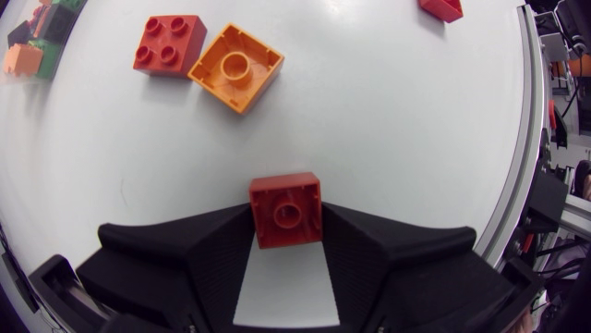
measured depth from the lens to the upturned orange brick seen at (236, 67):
0.093 meters
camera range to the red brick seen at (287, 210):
0.099 meters
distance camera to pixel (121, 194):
0.107 meters
